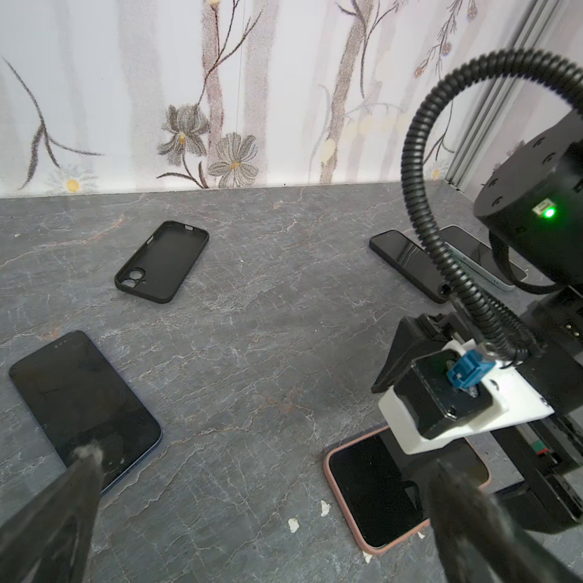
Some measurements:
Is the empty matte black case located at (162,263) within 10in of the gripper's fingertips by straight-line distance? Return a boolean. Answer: false
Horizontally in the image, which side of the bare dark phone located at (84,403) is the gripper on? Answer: right
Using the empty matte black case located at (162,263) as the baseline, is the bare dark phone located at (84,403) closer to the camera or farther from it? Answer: closer
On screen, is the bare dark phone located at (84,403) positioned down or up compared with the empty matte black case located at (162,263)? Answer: down
